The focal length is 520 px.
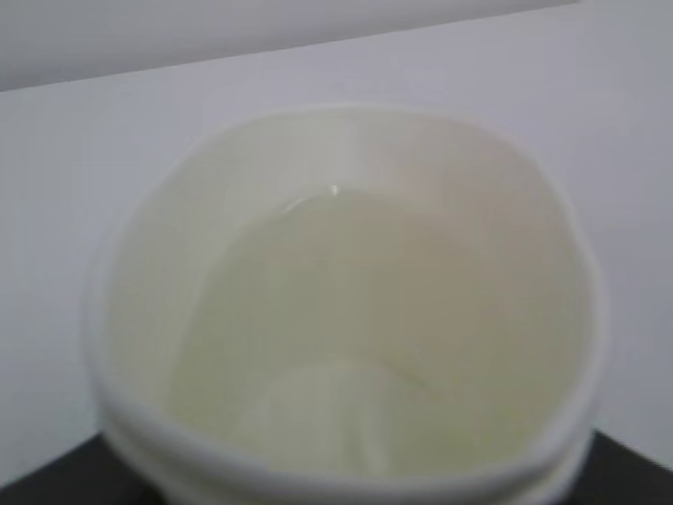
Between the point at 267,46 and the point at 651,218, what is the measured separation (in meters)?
0.267

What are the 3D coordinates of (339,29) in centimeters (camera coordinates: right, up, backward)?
(0.2, 14.9, -37.7)

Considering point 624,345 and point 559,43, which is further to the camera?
point 559,43

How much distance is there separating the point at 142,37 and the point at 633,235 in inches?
11.70

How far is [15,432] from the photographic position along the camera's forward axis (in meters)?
0.133

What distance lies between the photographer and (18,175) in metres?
0.228

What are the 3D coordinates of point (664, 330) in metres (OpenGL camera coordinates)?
(0.098, -0.029, -0.157)

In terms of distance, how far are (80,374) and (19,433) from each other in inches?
0.82

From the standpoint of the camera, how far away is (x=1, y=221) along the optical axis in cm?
20.2

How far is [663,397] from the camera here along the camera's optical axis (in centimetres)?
13.9

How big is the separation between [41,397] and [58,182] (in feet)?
0.363

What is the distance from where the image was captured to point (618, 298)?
167mm

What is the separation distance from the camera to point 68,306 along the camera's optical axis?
0.546ft

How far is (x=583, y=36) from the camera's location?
0.363 meters

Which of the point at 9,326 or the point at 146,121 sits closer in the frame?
the point at 9,326

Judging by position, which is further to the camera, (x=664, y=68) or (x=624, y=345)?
(x=664, y=68)

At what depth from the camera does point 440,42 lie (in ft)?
1.172
